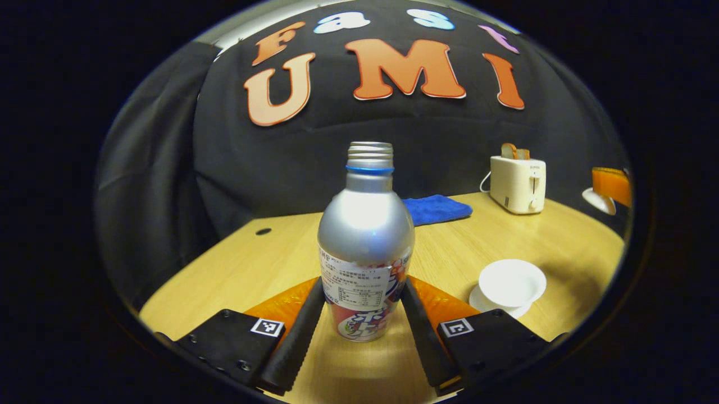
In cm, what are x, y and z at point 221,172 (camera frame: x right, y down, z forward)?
(-49.8, -13.1, 49.9)

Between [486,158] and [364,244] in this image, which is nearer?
[364,244]

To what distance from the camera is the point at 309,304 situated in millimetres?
93

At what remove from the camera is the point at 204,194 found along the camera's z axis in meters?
0.512

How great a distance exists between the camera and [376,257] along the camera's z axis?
0.259 feet

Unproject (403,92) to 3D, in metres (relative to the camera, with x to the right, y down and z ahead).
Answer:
(0.119, -0.342, 0.383)

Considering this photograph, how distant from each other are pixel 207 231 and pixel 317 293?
69.7 cm

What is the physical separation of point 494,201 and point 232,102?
951mm

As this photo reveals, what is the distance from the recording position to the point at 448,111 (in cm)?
39.7

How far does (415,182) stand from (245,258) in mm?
490

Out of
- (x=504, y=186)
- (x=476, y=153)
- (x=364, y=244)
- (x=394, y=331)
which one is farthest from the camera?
(x=476, y=153)

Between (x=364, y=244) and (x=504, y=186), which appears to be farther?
(x=504, y=186)

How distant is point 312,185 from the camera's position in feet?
1.709

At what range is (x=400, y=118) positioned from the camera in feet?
1.375

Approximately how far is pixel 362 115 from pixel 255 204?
47.8 cm

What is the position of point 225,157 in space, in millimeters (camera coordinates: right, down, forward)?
(-467, -187, 481)

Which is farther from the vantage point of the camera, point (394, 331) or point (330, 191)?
point (330, 191)

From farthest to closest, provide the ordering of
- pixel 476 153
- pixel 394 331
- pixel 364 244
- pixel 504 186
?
pixel 476 153 > pixel 504 186 > pixel 394 331 > pixel 364 244

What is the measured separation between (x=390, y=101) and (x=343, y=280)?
1.585 ft

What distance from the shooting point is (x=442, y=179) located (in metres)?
0.495

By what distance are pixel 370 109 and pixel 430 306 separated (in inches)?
19.11

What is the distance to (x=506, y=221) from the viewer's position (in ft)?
0.982

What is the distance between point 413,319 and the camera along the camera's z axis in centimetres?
8.5
